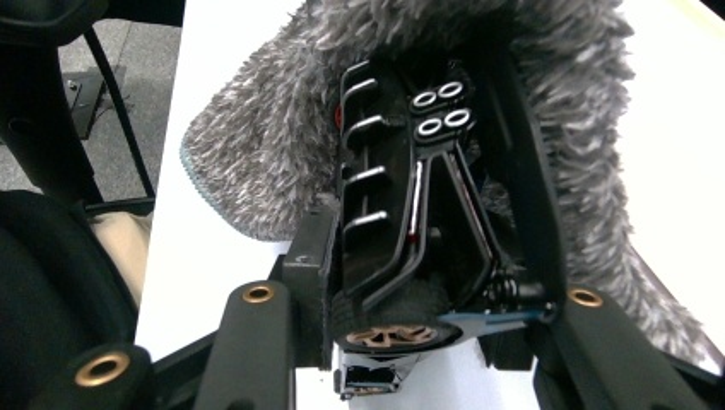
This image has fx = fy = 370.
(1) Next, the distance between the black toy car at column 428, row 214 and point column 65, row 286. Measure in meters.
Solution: 0.293 m
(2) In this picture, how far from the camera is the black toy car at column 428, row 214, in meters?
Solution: 0.070 m
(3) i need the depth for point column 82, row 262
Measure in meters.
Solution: 0.271 m
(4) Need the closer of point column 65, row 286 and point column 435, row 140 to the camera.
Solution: point column 435, row 140
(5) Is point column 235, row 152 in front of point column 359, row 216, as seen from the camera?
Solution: no
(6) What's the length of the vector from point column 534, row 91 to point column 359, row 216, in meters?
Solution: 0.040 m
